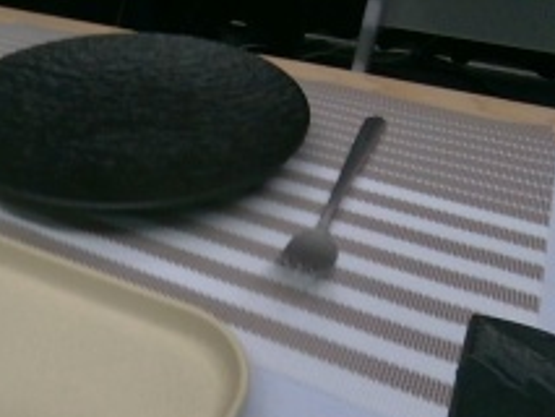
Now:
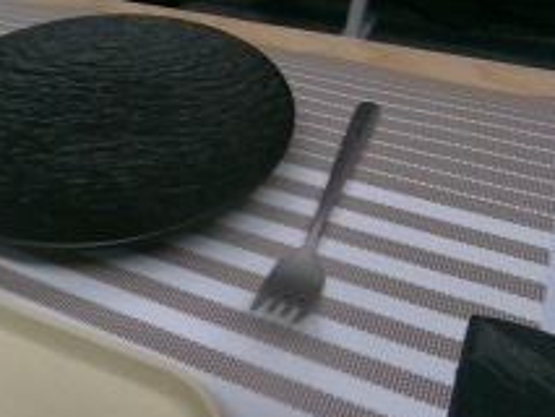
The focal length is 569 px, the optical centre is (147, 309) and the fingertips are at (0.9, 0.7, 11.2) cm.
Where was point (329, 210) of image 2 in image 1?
[340, 199]
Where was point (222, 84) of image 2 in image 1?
[242, 92]
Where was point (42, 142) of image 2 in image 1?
[75, 132]
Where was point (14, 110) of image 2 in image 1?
[49, 106]
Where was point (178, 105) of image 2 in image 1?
[201, 108]
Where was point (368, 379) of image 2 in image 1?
[380, 335]
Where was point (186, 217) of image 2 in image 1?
[210, 189]
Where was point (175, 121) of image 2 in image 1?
[198, 120]
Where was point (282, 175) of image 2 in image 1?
[296, 170]
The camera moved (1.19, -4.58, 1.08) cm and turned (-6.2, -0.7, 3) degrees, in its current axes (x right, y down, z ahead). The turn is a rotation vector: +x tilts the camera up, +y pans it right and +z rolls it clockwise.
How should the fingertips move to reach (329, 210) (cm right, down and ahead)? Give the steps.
Same point in image 1: (340, 199)
Lens distortion: small
Corrected for the turn = (340, 199) rotated by (6.2, 0.7, -3) degrees = (346, 122)
Disparity in y = 122 − 210 = -88 px
Pixels from centre = 122 − 309 = -187 px
Depth = (focal length × move down − pixels from centre × move ahead) / disparity = (569 × (-4.58) − (-187) × 1.08) / (-88) = (-2606.02 − (-201.96)) / (-88) = -2404.06 / (-88) = 27.3 cm
Right of the camera = (x − centre x) × depth / focal length = (329 − 147) × 27.3 / 569 = 8.7 cm
Down from the camera = (y − centre y) × depth / focal length = (210 − 309) × 27.3 / 569 = -4.7 cm
Offset = (right, down, depth) − fingertips = (8.7, -4.7, 27.3) − (0.9, 0.7, 11.2) = (7.8, -5.4, 16.1) cm
Between the fingers? no
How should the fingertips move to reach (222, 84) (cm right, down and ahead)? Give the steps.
Same point in image 1: (242, 92)
Lens distortion: small
Corrected for the turn = (242, 92) rotated by (6.2, 0.7, -3) degrees = (240, 12)
Disparity in y = 12 − 84 = -72 px
Pixels from centre = 12 − 309 = -297 px
Depth = (focal length × move down − pixels from centre × move ahead) / disparity = (569 × (-4.58) − (-297) × 1.08) / (-72) = (-2606.02 − (-320.76)) / (-72) = -2285.26 / (-72) = 31.7 cm
Right of the camera = (x − centre x) × depth / focal length = (222 − 147) × 31.7 / 569 = 4.2 cm
Down from the camera = (y − centre y) × depth / focal length = (84 − 309) × 31.7 / 569 = -12.5 cm
Offset = (right, down, depth) − fingertips = (4.2, -12.5, 31.7) − (0.9, 0.7, 11.2) = (3.3, -13.2, 20.5) cm
Between the fingers? no
